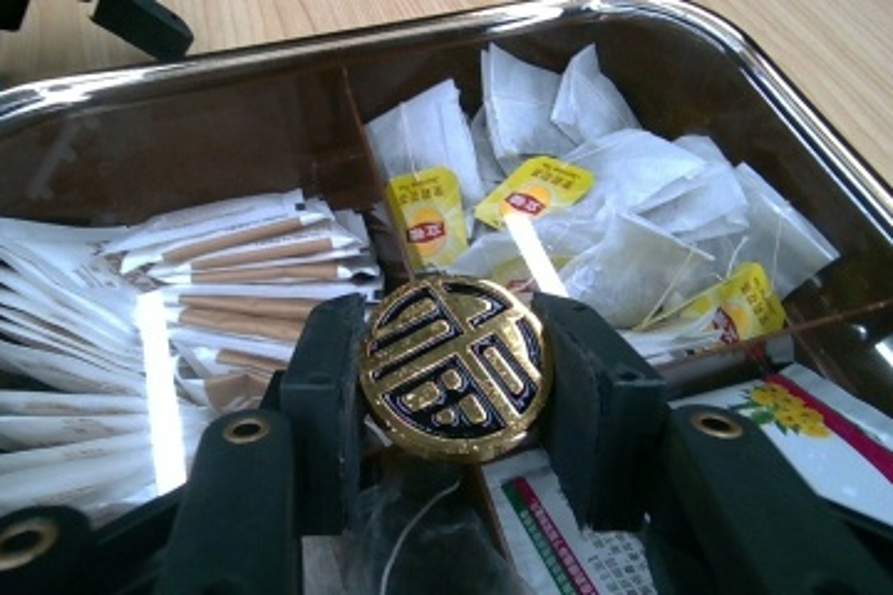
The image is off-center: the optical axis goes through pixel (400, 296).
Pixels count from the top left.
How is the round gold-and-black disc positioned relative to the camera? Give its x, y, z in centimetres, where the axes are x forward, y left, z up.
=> [8.9, -0.9, -1.3]
